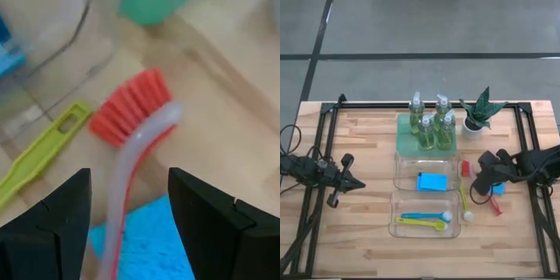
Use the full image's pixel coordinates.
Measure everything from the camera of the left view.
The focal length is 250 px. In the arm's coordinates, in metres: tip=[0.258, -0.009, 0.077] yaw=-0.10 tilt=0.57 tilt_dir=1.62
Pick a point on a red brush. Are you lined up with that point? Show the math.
Red brush: at (131, 117)
Going straight down, the gripper lands at: (137, 186)
Gap right in the image ≈ -0.004 m
Gap up in the image ≈ 0.052 m
Image right, in the arm's axes = (cos(yaw), sin(yaw)) = (cos(-0.10), sin(-0.10)) = (0.995, -0.100)
Image up, in the arm's axes = (-sin(yaw), cos(yaw)) = (0.100, 0.995)
Move = gap right * image right + gap up * image up = -0.004 * (0.995, -0.100) + 0.052 * (0.100, 0.995) = (0.001, 0.052) m
Target = tip + move = (0.258, -0.009) + (0.001, 0.052) = (0.259, 0.043) m
Length of the move = sqrt(0.001^2 + 0.052^2) = 0.052 m
Lined up (within 0.02 m)? 0.052 >= 0.02, so no
